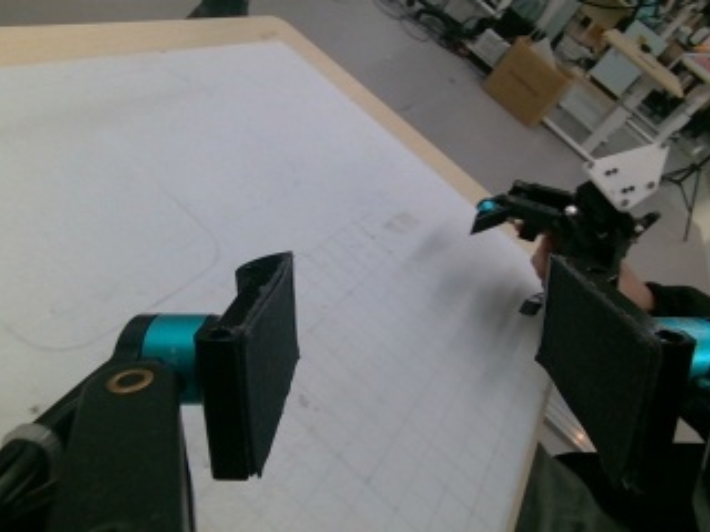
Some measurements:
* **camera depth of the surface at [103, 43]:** 0.454 m
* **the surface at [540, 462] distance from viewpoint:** 0.476 m
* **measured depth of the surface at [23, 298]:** 0.274 m
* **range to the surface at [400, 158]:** 0.595 m
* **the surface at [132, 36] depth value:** 0.484 m
